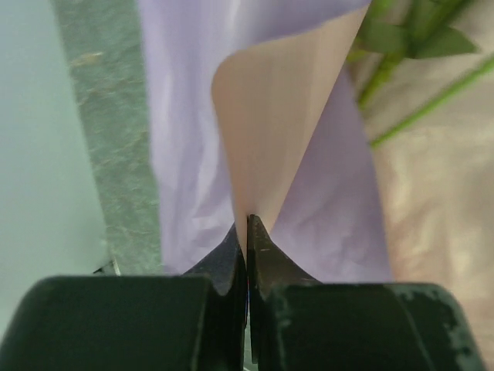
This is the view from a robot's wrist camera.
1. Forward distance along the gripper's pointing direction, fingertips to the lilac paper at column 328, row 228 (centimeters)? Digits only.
3
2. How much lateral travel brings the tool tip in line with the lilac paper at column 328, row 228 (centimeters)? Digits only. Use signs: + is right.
+6
